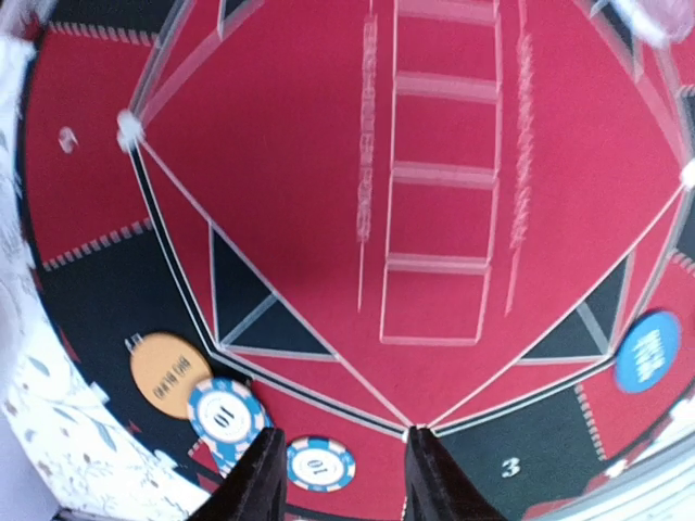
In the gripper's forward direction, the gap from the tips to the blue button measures 0.054 meters.
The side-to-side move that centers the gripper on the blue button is 0.168 meters to the right.
